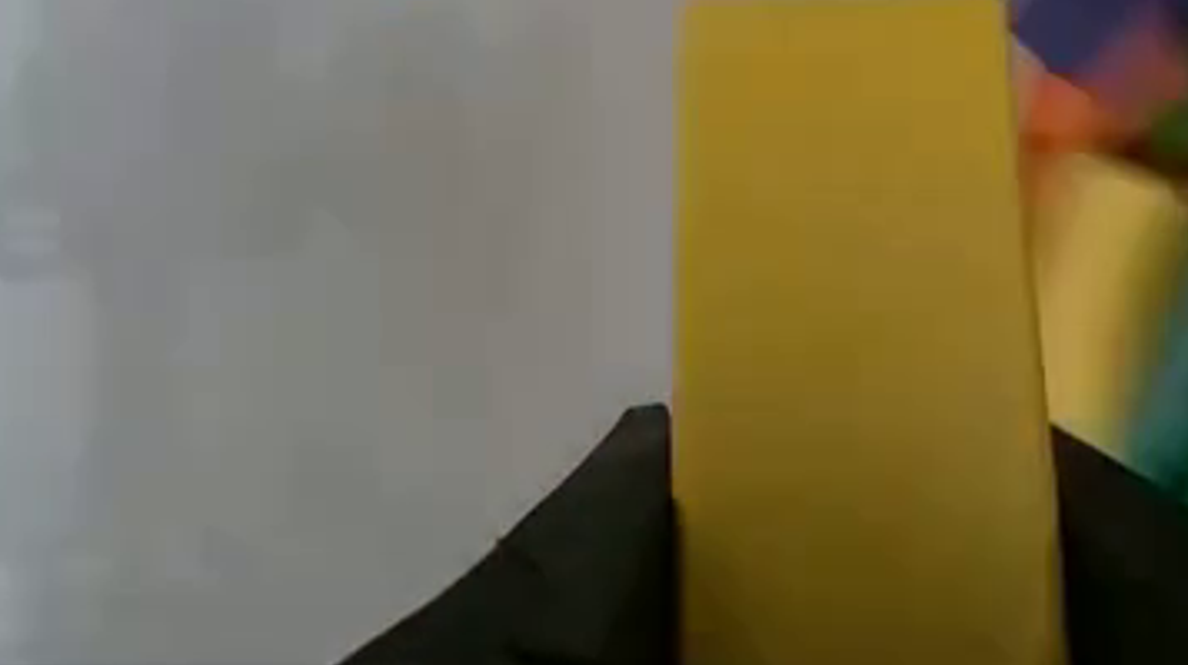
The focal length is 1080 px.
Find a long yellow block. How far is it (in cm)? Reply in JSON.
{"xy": [850, 340], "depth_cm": 8.4}
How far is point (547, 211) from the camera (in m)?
0.229
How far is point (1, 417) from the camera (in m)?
0.193
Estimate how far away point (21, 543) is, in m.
0.200
